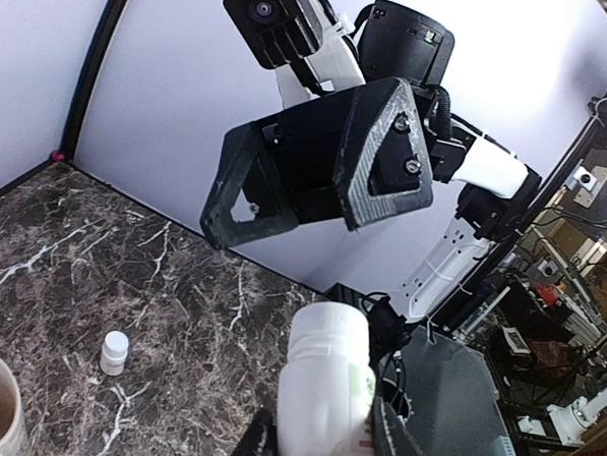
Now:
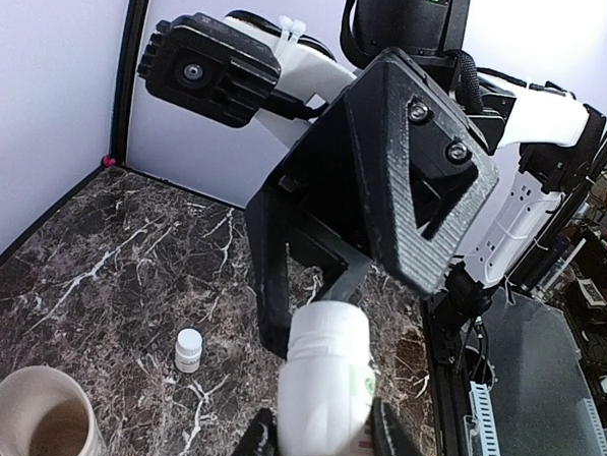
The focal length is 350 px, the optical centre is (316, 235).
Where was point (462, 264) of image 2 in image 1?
[386, 298]
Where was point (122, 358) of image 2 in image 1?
[49, 353]
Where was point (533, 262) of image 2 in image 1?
[456, 305]
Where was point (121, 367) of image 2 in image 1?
[47, 362]
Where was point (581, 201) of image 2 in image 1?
[507, 250]
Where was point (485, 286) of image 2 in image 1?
[407, 321]
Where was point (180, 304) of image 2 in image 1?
[109, 308]
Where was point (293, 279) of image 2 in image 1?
[220, 297]
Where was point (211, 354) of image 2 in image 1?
[136, 360]
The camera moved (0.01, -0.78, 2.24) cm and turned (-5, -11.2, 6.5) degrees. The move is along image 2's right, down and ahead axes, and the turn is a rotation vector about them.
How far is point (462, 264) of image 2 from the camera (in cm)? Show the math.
In image 1: (386, 298)
Lens distortion: too large to triangulate
Estimated depth ~ 55.9 cm
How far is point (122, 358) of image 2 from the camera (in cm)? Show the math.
In image 1: (49, 353)
Lens distortion: too large to triangulate
Estimated depth ~ 37.5 cm
